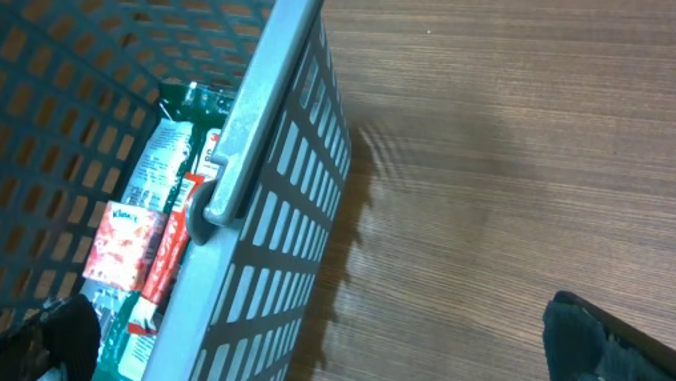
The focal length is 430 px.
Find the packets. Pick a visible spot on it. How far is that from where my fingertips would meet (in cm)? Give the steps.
Where the fingertips would meet: pixel (319, 318), depth ≈ 9.5 cm
Packets: pixel (144, 244), depth ≈ 38.8 cm
Forward = object depth - fingertip depth = 38.8 - 9.5 = 29.3 cm
Right of the fingertips ≈ -16.1 cm
Down from the fingertips ≈ 3.8 cm
Straight-line distance = sqrt(forward^2 + right^2 + down^2) = sqrt(29.3^2 + (-16.1)^2 + 3.8^2) = 33.6 cm
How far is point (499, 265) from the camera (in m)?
0.366
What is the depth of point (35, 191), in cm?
36.2
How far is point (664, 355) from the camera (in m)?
0.064
